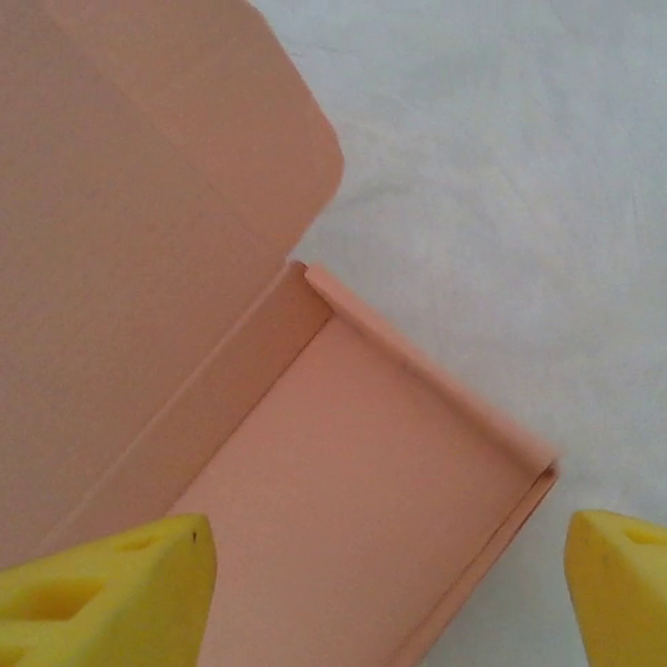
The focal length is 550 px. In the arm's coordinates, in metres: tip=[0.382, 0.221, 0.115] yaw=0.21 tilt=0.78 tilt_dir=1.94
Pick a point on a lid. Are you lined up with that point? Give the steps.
Lid: pixel (141, 156)
Spot straight below the gripper: (434, 524)
Error right in the picture ≈ -0.058 m
Error up in the picture ≈ 0.085 m
Picture right, in the arm's axes = (cos(yaw), sin(yaw)) = (cos(0.21), sin(0.21)) = (0.978, 0.208)
Picture up, in the arm's axes = (-sin(yaw), cos(yaw)) = (-0.208, 0.978)
Move = error right * picture right + error up * picture up = -0.058 * (0.978, 0.208) + 0.085 * (-0.208, 0.978) = (-0.074, 0.071) m
Target = tip + move = (0.382, 0.221) + (-0.074, 0.071) = (0.308, 0.292) m
Length of the move = sqrt((-0.074)^2 + 0.071^2) = 0.103 m
Lined up (within 0.02 m)? 0.103 >= 0.02, so no
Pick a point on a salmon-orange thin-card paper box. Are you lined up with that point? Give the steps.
Salmon-orange thin-card paper box: pixel (146, 368)
Spot straight below the gripper: (434, 524)
Error right in the picture ≈ -0.078 m
Error up in the picture ≈ 0.044 m
Picture right, in the arm's axes = (cos(yaw), sin(yaw)) = (cos(0.21), sin(0.21)) = (0.978, 0.208)
Picture up, in the arm's axes = (-sin(yaw), cos(yaw)) = (-0.208, 0.978)
Move = error right * picture right + error up * picture up = -0.078 * (0.978, 0.208) + 0.044 * (-0.208, 0.978) = (-0.085, 0.027) m
Target = tip + move = (0.382, 0.221) + (-0.085, 0.027) = (0.297, 0.248) m
Length of the move = sqrt((-0.085)^2 + 0.027^2) = 0.089 m
Lined up (within 0.02 m)? 0.089 >= 0.02, so no
